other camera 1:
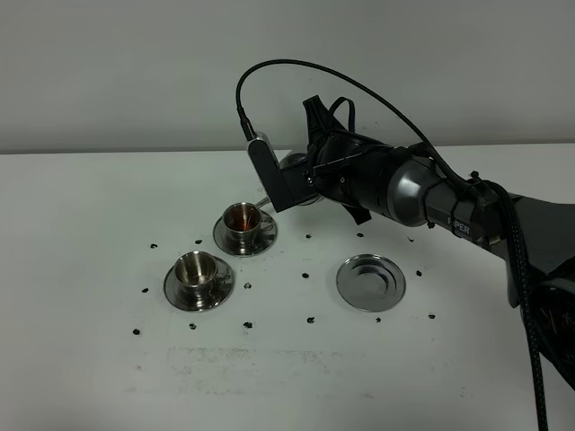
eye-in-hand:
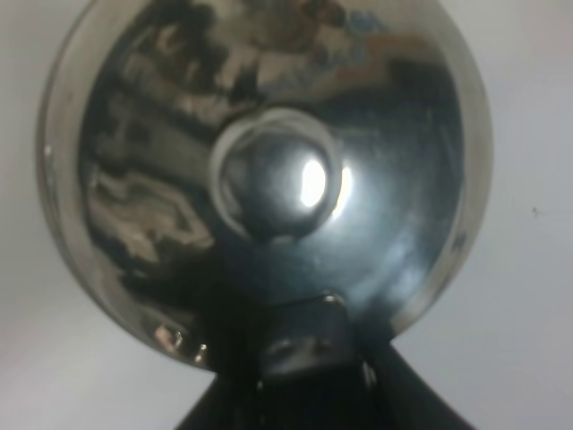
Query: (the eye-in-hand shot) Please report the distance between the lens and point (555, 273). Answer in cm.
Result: approximately 27.5 cm
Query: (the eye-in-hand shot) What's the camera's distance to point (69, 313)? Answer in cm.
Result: approximately 22.5 cm
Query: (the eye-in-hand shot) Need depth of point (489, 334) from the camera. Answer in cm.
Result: approximately 29.4 cm
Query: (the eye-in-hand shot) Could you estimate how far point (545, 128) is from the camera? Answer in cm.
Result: approximately 27.1 cm
